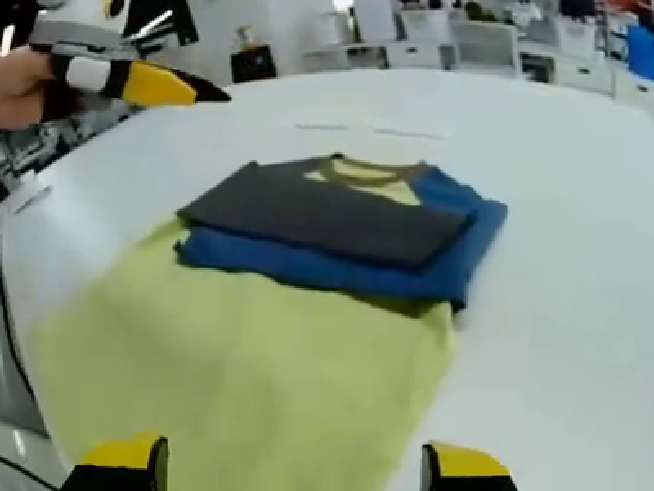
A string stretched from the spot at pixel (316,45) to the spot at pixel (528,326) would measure two hundred eighty-six centimetres.
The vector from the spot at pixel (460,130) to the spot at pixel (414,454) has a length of forty-seven centimetres.
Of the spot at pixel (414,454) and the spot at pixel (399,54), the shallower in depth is the spot at pixel (414,454).
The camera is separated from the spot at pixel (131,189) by fifty-six centimetres.
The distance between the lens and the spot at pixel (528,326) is nineteen centimetres.
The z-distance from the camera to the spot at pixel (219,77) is three hundred one centimetres.
